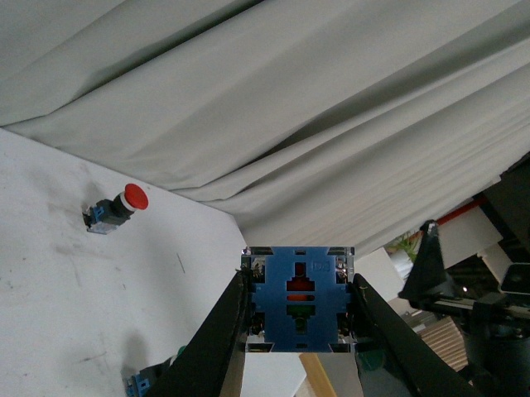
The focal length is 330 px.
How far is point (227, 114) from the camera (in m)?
0.50
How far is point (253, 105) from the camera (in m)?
0.50
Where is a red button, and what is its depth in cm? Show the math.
Pixel: (135, 196)
Endpoints: (125, 186), (146, 207)
Size in pixels = sqrt((146 - 125)^2 + (207 - 186)^2) = 30 px
Physical size: about 3.7 cm
Distance = focal length * physical size / size in pixels = 330 * 3.7 / 30 = 40.7 cm
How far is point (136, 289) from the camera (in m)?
0.44
